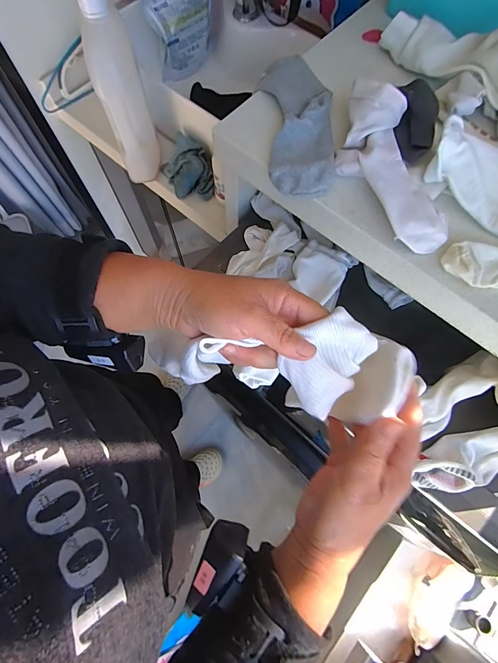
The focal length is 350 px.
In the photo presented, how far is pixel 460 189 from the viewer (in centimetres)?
37.8

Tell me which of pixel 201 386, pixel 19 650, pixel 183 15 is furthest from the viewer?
pixel 201 386

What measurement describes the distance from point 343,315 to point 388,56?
1.477ft

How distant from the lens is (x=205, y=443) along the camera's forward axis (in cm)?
124.2

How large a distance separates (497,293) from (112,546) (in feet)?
1.361

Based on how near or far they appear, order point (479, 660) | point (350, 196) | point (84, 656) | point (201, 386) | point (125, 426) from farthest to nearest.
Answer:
point (201, 386) → point (479, 660) → point (350, 196) → point (125, 426) → point (84, 656)

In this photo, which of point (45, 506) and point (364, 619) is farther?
point (364, 619)

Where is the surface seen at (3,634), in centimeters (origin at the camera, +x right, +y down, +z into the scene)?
(-10.7, 13.2, 15.1)

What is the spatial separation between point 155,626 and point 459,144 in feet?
1.660

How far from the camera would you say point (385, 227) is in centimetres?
37.6

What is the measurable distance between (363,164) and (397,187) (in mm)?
45

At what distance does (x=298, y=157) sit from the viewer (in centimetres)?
40.2

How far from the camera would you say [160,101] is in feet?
2.142

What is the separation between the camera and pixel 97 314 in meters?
0.268

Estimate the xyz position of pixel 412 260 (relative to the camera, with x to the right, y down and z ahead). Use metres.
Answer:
(0.176, -0.077, 0.373)

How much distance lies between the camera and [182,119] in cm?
64.1

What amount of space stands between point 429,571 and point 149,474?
708 millimetres

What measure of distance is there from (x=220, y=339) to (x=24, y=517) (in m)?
0.153

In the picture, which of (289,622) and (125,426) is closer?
(289,622)

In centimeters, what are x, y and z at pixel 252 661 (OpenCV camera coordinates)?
(0.2, 22.2, 23.3)

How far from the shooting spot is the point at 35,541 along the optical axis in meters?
0.181

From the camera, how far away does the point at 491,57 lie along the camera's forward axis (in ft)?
1.308

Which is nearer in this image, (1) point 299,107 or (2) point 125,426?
(2) point 125,426
